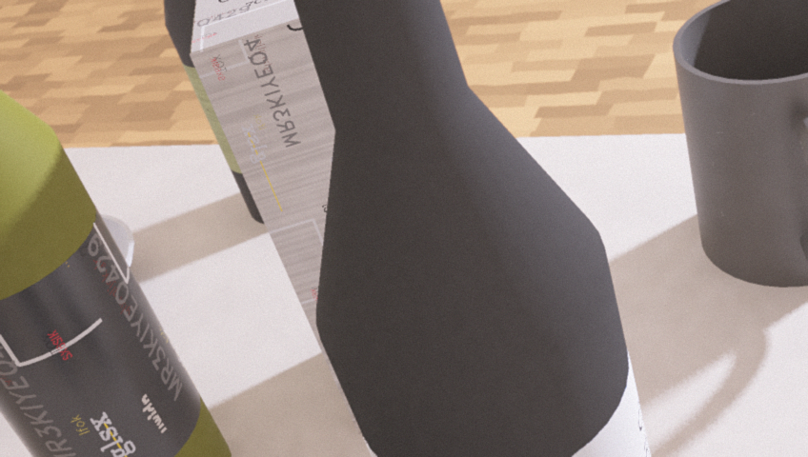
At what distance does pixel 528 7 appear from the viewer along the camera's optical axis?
2300mm

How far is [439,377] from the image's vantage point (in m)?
0.24

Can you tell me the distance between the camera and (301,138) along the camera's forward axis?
406 mm

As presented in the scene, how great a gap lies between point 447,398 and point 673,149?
1.332 ft

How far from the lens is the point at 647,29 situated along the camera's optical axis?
2071mm

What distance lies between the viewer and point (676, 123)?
1785 millimetres

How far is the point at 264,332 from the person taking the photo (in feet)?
1.91

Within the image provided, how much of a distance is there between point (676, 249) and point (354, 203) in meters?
0.34

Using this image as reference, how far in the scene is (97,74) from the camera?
2684mm

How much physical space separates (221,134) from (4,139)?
0.26 meters

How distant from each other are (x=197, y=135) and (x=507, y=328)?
207.9 centimetres

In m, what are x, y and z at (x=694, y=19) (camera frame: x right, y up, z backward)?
(0.136, 0.098, -0.493)

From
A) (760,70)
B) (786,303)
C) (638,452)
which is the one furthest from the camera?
(760,70)

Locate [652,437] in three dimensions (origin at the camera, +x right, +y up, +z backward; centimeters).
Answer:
(10.6, -8.9, -44.9)

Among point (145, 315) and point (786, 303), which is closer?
point (145, 315)

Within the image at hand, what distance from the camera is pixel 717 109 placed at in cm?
45.5

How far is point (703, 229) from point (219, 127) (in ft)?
0.94

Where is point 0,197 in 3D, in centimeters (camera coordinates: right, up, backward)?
(-14.5, 1.1, -37.8)

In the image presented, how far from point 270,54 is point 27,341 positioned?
0.14 metres

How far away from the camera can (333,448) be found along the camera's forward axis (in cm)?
49.6

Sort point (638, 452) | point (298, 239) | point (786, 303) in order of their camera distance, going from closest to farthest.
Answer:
point (638, 452), point (298, 239), point (786, 303)

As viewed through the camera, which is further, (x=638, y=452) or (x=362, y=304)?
(x=638, y=452)

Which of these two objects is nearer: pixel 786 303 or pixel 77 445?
pixel 77 445
